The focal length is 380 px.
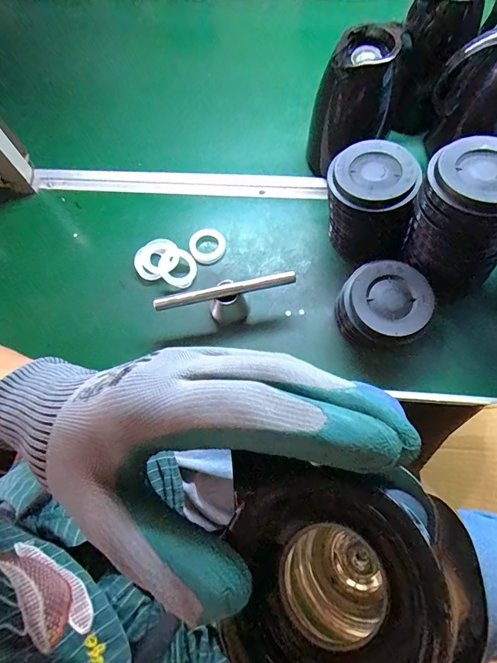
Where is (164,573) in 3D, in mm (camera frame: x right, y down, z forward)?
(-28, 81, 127)

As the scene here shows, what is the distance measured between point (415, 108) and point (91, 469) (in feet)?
2.41

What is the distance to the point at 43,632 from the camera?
0.24 metres

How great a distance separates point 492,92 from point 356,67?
0.21 meters

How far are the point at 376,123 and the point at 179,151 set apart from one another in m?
0.61

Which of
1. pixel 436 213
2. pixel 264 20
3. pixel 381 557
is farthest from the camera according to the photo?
pixel 264 20

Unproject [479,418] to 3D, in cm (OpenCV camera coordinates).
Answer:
(31.7, 11.9, 51.8)

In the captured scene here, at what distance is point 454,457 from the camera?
0.53m

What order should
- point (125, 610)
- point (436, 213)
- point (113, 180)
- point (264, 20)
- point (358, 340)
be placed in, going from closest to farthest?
point (125, 610), point (436, 213), point (358, 340), point (113, 180), point (264, 20)

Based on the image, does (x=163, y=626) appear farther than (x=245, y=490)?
Yes

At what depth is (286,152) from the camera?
1.09m

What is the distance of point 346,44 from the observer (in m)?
0.51

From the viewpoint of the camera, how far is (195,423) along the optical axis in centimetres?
12.9

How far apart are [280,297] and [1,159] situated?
1.613ft

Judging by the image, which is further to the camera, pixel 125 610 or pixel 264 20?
pixel 264 20

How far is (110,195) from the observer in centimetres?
66.9

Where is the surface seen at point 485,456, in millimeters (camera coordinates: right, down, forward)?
(306, 161, 488)

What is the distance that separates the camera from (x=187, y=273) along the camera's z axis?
60.4cm

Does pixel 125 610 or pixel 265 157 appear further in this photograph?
pixel 265 157

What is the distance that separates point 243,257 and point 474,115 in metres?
0.41

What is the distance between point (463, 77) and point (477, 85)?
2.3 cm

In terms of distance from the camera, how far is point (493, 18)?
1.964ft

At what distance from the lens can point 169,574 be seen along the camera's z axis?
126 millimetres
